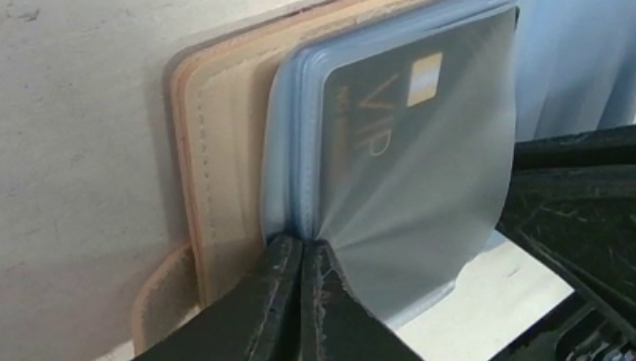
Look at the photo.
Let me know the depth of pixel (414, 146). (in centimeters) About 15.1cm.
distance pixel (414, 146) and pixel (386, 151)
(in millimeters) Around 8mm.
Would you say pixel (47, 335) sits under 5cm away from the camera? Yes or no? no
